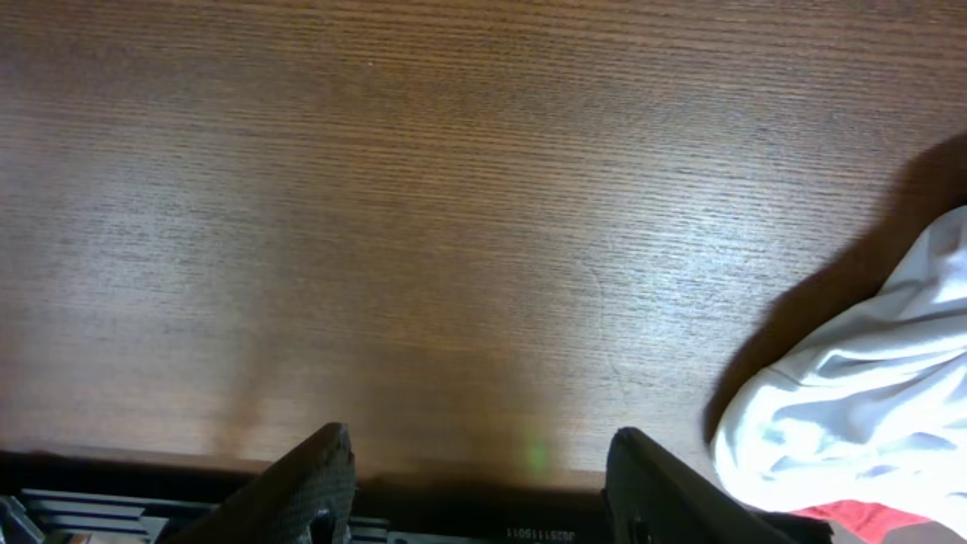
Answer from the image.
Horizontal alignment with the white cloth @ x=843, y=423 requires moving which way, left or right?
right
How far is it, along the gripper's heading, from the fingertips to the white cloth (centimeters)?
10
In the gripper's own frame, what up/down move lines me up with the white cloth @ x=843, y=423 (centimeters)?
9 down
